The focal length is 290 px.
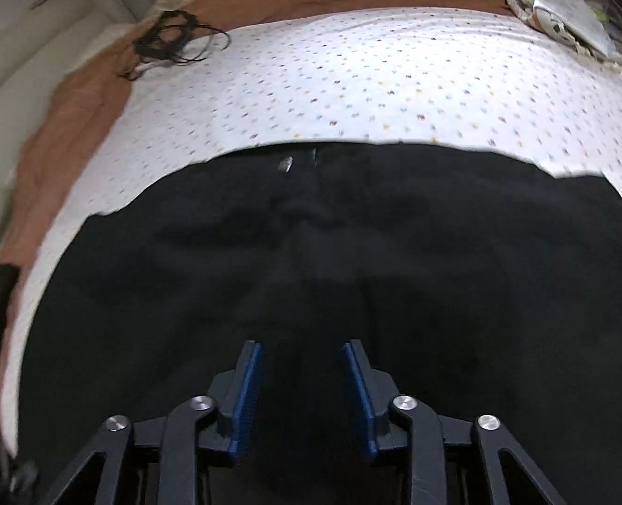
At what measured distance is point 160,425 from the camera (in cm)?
6.8

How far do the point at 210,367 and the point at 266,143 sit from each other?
0.708ft

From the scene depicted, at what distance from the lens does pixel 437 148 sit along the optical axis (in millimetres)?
200

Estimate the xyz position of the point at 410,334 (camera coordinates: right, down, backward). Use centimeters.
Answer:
(4.9, 3.9, -13.1)

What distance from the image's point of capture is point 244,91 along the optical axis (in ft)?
1.158

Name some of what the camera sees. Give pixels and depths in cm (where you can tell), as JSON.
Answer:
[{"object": "trousers", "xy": [342, 258], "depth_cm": 16.7}, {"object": "crumpled light cloth", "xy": [562, 5]}]

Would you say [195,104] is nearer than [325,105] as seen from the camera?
No

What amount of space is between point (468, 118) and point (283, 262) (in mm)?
223

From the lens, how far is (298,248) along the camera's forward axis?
0.179m

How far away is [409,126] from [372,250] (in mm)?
147

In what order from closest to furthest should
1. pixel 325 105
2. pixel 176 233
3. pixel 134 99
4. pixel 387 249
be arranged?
pixel 387 249 → pixel 176 233 → pixel 325 105 → pixel 134 99

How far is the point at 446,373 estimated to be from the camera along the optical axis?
0.115 metres

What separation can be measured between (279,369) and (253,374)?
1.72 inches

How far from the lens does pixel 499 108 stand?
22.6 cm

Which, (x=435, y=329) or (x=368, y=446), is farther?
(x=435, y=329)

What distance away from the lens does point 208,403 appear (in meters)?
0.076

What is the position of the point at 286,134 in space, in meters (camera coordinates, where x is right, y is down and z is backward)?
(-0.023, -0.119, -0.273)

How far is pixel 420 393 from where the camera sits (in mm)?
114
